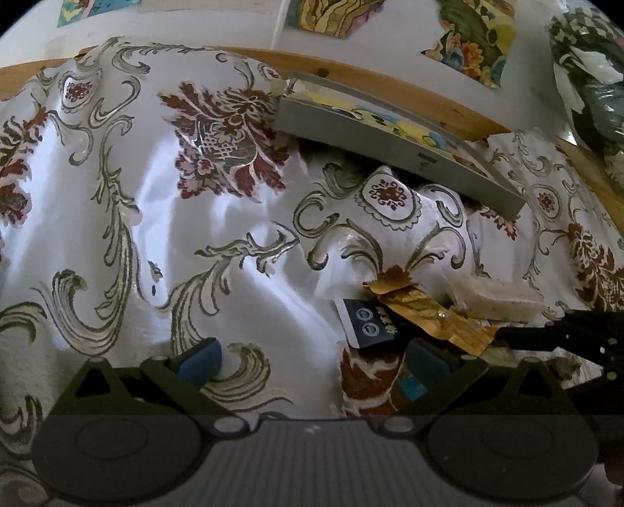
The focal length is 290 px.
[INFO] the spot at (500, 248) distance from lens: 299 millimetres.
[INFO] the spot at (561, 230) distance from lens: 345 millimetres.
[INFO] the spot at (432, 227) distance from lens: 249 millimetres.
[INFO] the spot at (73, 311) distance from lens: 119 millimetres.
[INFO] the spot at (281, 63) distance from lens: 409 millimetres.
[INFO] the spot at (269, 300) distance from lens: 185 millimetres.
